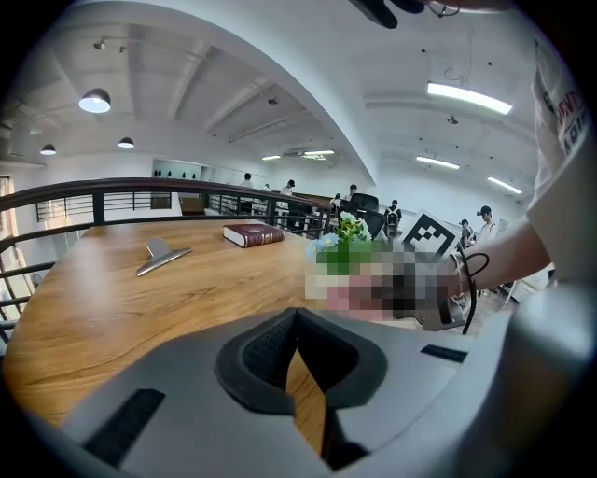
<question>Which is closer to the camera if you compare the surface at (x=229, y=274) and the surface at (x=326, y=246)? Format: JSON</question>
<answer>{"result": "surface at (x=326, y=246)"}</answer>
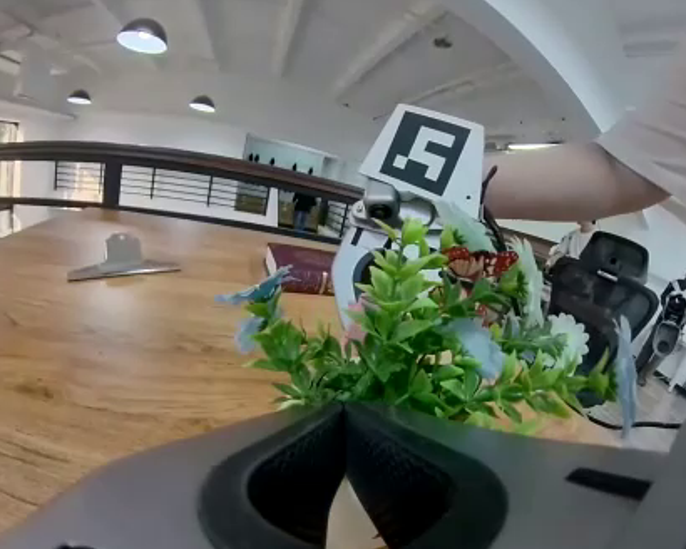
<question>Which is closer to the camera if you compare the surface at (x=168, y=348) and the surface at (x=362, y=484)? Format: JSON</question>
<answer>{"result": "surface at (x=362, y=484)"}</answer>
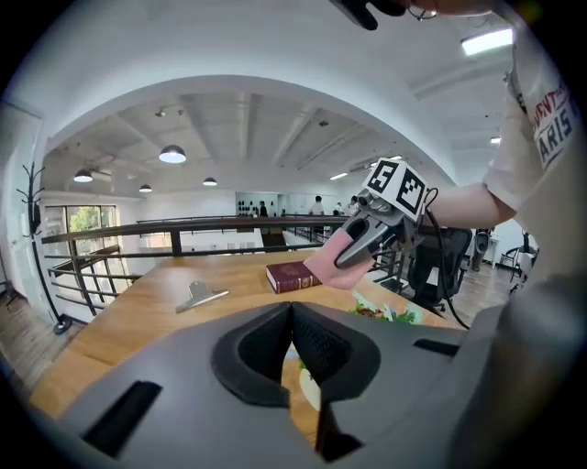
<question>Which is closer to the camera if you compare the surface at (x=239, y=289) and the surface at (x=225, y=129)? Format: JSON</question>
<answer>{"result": "surface at (x=239, y=289)"}</answer>
